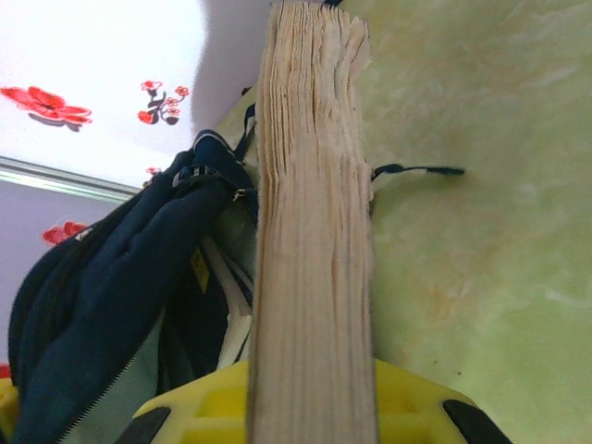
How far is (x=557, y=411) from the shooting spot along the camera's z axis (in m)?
0.183

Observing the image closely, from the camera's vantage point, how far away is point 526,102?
0.223 meters

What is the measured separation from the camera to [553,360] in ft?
0.616

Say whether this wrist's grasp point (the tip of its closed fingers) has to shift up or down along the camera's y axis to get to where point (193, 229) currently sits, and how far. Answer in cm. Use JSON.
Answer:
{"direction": "up", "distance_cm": 3.1}

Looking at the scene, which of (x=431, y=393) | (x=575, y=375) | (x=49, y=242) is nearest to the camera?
(x=431, y=393)

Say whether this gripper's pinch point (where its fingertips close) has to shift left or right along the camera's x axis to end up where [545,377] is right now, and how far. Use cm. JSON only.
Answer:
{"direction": "right", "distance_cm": 12.9}

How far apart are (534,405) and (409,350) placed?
0.080m

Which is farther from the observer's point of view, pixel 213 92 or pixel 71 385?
pixel 213 92

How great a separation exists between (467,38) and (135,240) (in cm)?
27.7

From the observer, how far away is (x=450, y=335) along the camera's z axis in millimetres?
234

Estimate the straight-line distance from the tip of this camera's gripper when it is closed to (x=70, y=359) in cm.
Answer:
17.0

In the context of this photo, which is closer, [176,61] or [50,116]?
[176,61]

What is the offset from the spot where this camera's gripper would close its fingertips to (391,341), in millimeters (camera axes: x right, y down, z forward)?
(68, 52, 175)

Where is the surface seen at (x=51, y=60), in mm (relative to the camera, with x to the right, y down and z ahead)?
(-334, -219, 482)

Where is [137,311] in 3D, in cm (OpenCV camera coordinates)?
(-9.7, 5.3, 21.6)

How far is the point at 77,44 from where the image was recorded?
46.3 centimetres

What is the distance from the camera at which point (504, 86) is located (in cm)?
23.5

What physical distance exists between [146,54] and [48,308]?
0.389 m

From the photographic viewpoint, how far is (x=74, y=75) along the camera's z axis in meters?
0.507

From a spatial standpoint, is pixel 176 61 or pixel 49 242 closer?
pixel 176 61

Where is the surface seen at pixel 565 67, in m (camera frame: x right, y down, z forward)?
(0.157, -0.091, 0.209)

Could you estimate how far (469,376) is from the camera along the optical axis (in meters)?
0.219

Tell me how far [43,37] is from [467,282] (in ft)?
1.822

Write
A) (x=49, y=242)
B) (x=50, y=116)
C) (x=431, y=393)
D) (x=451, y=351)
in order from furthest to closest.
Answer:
(x=49, y=242) → (x=50, y=116) → (x=451, y=351) → (x=431, y=393)

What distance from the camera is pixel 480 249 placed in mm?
229

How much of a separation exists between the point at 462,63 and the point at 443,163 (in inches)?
3.00

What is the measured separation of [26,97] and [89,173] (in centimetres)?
21.6
